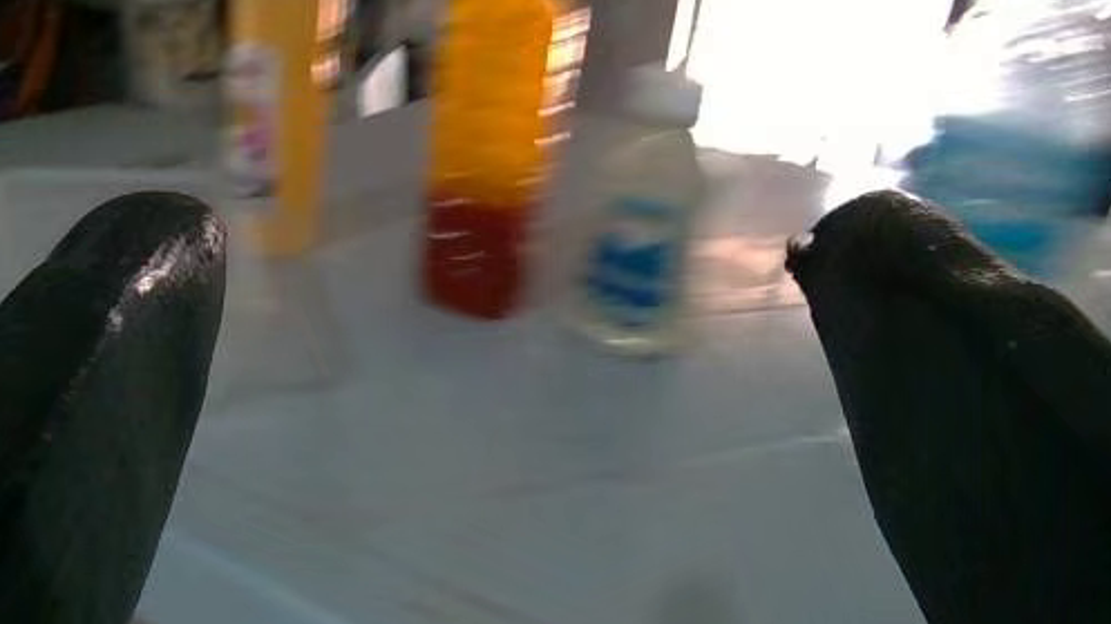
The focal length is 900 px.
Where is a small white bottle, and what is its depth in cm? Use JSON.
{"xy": [635, 251], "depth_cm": 41.3}
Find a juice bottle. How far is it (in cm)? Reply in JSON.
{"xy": [517, 27], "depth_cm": 40.7}
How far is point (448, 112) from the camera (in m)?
0.428
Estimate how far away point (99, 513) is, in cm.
6.9
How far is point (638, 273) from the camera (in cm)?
41.4
